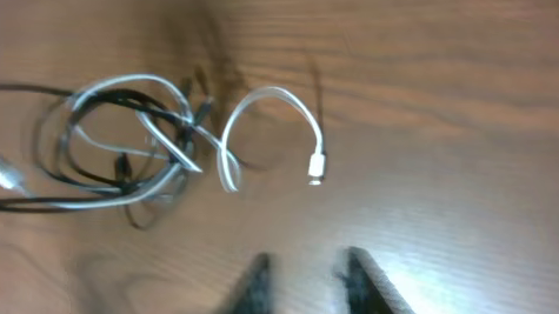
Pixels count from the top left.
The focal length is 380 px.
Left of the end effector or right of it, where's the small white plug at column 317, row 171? right
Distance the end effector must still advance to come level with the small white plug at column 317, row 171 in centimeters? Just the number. 21.1
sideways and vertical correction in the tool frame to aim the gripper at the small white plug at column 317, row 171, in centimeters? right: 1.2; down: 7.5
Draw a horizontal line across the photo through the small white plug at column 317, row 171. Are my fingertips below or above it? below
